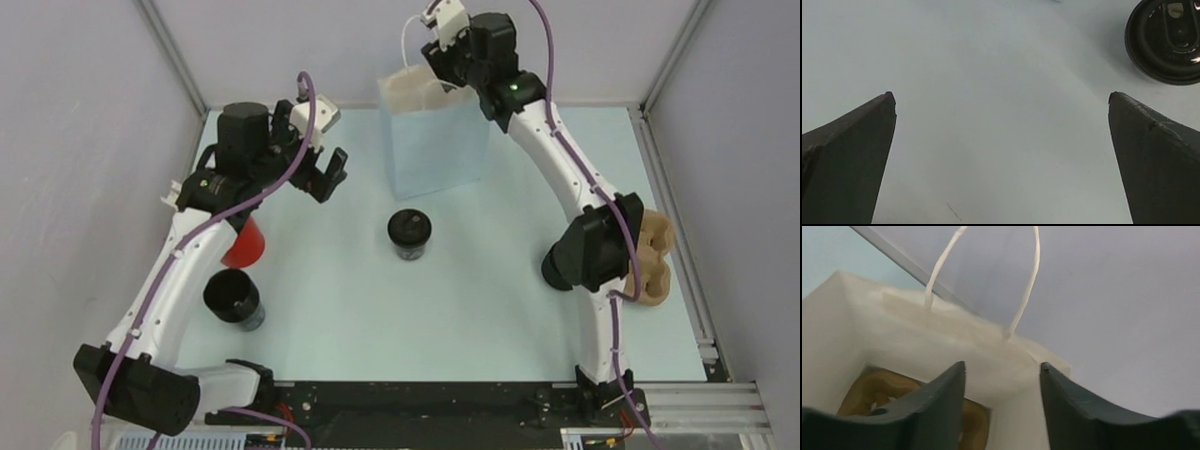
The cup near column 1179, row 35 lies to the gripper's right.
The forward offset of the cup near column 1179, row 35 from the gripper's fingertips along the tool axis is 14cm.
